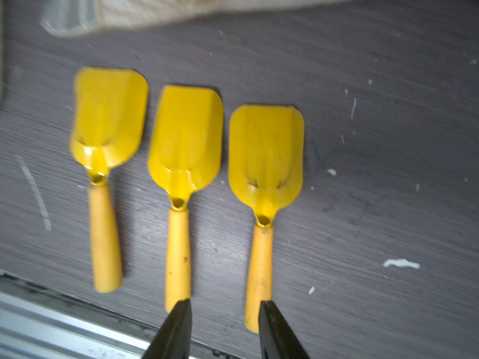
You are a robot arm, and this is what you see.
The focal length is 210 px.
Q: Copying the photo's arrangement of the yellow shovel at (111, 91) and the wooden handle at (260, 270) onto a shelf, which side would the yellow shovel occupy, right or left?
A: left
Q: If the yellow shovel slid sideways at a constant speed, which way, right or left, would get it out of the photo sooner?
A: left
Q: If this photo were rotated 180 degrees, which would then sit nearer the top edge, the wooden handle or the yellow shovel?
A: the wooden handle
